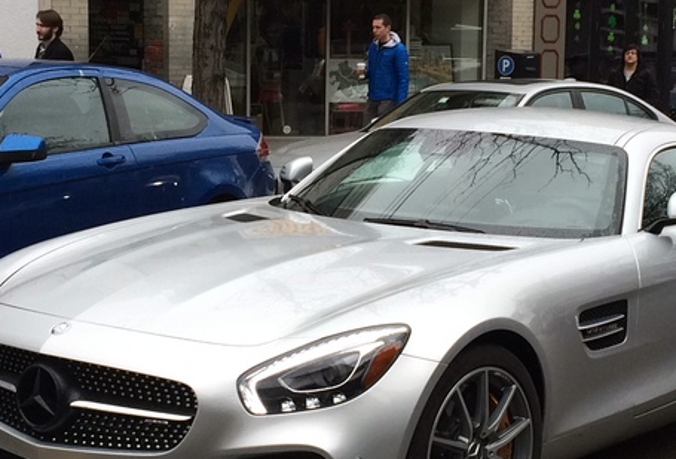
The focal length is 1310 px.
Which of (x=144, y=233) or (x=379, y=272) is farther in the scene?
(x=144, y=233)

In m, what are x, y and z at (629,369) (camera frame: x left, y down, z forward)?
(-1.08, 0.52, 4.86)

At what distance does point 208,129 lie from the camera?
861cm

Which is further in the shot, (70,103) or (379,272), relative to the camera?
(70,103)

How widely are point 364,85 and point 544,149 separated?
1354 cm

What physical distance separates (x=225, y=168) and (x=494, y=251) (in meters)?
4.10

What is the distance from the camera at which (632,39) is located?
73.2 ft

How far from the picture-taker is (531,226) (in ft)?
16.7

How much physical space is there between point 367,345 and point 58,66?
4.56 m

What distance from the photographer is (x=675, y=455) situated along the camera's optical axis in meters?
5.61

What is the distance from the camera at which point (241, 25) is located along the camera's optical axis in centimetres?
1766

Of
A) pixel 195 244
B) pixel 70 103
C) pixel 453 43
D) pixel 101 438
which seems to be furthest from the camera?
pixel 453 43

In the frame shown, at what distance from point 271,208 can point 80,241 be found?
886 mm

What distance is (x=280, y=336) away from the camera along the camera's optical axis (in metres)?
3.96

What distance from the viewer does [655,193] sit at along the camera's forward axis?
5.39 m

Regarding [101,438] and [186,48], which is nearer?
[101,438]

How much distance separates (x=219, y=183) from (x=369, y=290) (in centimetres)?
438

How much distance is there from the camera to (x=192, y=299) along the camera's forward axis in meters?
4.25

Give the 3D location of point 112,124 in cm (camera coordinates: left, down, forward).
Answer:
(138, -64, 801)

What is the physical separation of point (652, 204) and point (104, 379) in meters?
2.46

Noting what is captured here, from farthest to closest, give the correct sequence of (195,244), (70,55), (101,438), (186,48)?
(186,48) > (70,55) > (195,244) > (101,438)

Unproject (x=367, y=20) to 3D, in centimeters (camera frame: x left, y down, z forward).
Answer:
(-43, -300, 1884)

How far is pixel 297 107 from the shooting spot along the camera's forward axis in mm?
18340
